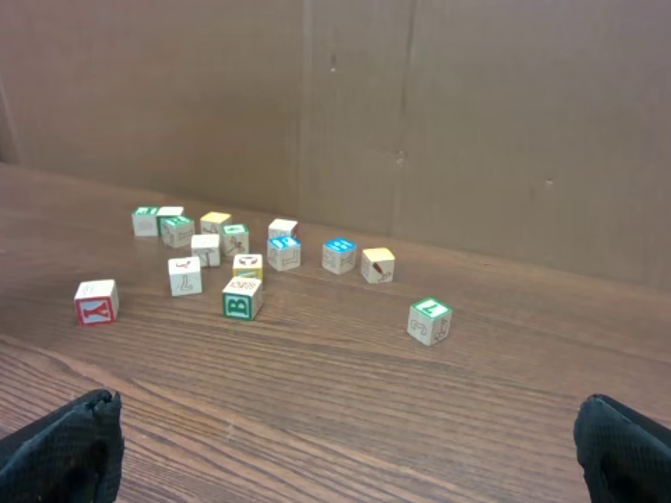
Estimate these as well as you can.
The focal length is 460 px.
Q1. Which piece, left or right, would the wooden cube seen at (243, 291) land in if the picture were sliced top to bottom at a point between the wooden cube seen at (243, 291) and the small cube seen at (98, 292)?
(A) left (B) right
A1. (B)

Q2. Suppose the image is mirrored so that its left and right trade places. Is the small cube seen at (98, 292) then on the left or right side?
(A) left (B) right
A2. (B)

